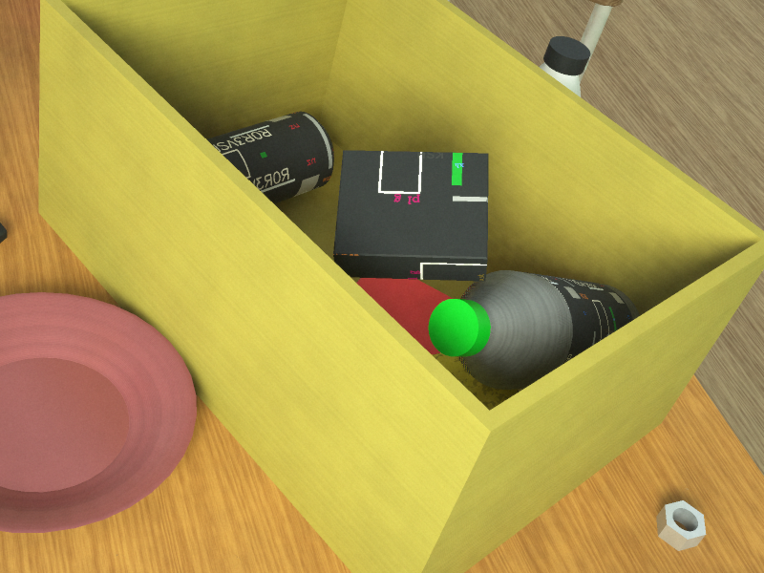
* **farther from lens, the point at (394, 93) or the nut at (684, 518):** The point at (394, 93)
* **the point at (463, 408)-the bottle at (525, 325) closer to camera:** The point at (463, 408)
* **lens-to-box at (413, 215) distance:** 0.566 meters
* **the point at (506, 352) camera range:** 0.547 meters
